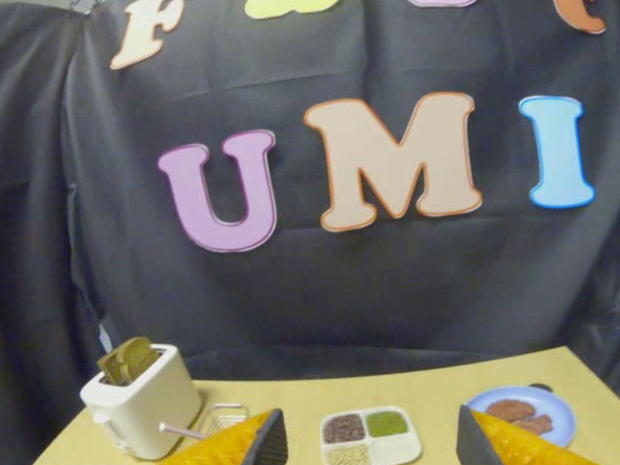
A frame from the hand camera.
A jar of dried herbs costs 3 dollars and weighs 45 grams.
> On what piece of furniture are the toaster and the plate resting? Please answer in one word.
Table
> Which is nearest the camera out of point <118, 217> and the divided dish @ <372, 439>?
The divided dish @ <372, 439>.
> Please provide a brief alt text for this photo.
A white toaster, a sectioned dish and a blue plate of food rest before a black curtain decorated with colourful letters.
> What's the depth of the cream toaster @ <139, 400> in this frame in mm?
486 mm.
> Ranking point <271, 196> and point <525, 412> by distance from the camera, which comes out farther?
Point <271, 196>.
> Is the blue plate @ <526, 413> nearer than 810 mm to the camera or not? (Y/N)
Y.
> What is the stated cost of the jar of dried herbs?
The jar of dried herbs costs 3 dollars.
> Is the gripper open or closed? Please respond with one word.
Open
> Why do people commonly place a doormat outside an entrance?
A doormat allows people to wipe dirt and moisture from their shoes before entering.
